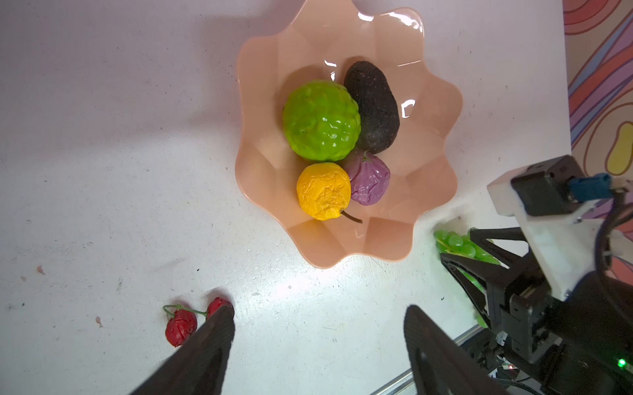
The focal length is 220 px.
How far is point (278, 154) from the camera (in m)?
0.231
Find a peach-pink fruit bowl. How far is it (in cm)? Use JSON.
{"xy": [264, 102], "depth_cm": 20.8}
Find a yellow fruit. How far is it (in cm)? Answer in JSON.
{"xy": [323, 189], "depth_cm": 19.9}
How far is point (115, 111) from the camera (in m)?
0.204
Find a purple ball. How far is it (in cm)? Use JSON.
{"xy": [370, 181], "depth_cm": 22.6}
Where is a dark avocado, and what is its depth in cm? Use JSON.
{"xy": [373, 106], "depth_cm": 22.5}
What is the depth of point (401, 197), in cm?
27.4
